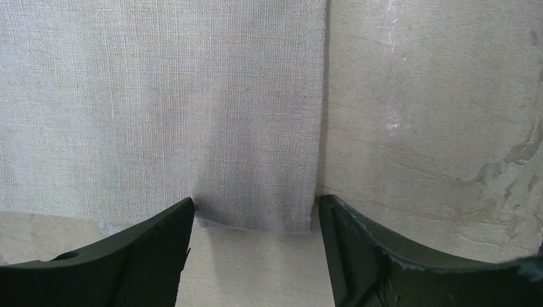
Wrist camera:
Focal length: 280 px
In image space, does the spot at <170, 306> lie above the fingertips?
No.
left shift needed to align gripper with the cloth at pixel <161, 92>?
yes
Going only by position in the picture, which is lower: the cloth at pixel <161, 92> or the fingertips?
The fingertips are lower in the picture.
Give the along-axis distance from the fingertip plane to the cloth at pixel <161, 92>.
Looks like 3.5 centimeters.
